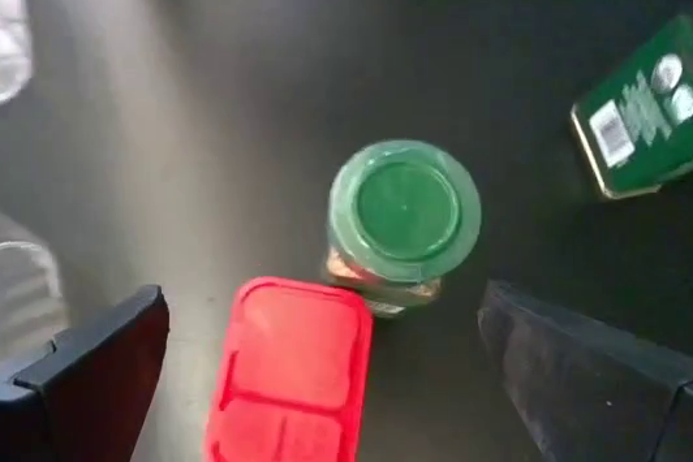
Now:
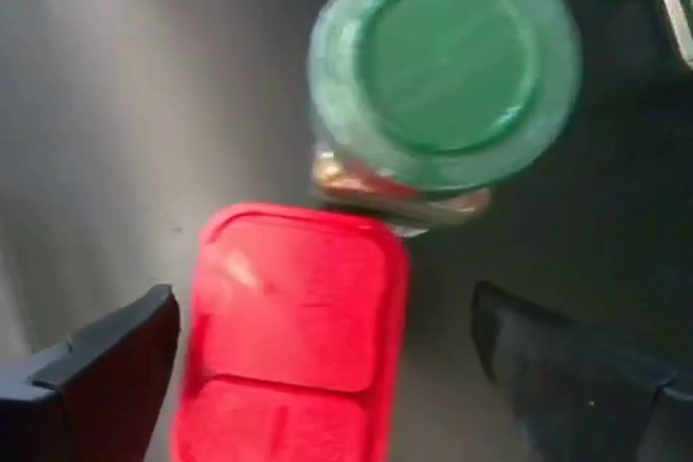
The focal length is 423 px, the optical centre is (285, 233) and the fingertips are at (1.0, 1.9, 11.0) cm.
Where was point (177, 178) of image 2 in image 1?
[213, 261]
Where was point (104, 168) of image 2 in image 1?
[156, 250]
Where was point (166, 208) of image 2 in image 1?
[201, 284]
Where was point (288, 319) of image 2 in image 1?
[292, 356]
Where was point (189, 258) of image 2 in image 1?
[219, 317]
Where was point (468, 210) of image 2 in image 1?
[427, 294]
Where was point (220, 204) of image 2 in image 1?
[247, 278]
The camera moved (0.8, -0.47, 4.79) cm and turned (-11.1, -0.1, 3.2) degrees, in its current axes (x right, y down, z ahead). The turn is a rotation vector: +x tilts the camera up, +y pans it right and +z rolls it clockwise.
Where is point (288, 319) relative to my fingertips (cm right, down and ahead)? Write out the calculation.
In image 1: (292, 356)
Lens distortion: small
Corrected for the turn = (292, 356) rotated by (11.1, 0.1, -3.2) degrees = (297, 270)
Parallax in y = 270 - 319 = -49 px
Pixels from centre = 270 - 233 = 37 px
Depth = (focal length · move down - pixels from centre · move ahead) / parallax = (423 · (-0.47) - 37 · 4.79) / (-49) = (-198.81 - 177.23) / (-49) = -376.04 / (-49) = 7.7 cm
Right of the camera = (x - centre x) · depth / focal length = (288 - 285) · 7.7 / 423 = 0.1 cm
Down from the camera = (y - centre y) · depth / focal length = (319 - 233) · 7.7 / 423 = 1.6 cm
Offset = (right, down, depth) - fingertips = (0.1, 1.6, 7.7) - (1.0, 1.9, 11.0) = (-0.9, -0.3, -3.3) cm
Would the fingertips close on that exact spot? maybe
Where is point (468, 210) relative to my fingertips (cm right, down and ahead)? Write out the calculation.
In image 1: (427, 294)
Lens distortion: small
Corrected for the turn = (427, 294) rotated by (11.1, 0.1, -3.2) degrees = (428, 204)
Parallax in x = 428 - 468 = -40 px
Pixels from centre = 428 - 285 = 143 px
Depth = (focal length · move right - pixels from centre · move ahead) / parallax = (423 · 0.8 - 143 · 4.79) / (-40) = (338.4 - 684.97) / (-40) = -346.57 / (-40) = 8.7 cm
Right of the camera = (x - centre x) · depth / focal length = (468 - 285) · 8.7 / 423 = 3.8 cm
Down from the camera = (y - centre y) · depth / focal length = (210 - 233) · 8.7 / 423 = -0.5 cm
Offset = (right, down, depth) - fingertips = (3.8, -0.5, 8.7) - (1.0, 1.9, 11.0) = (2.8, -2.4, -2.3) cm
Would the fingertips close on that exact spot? no
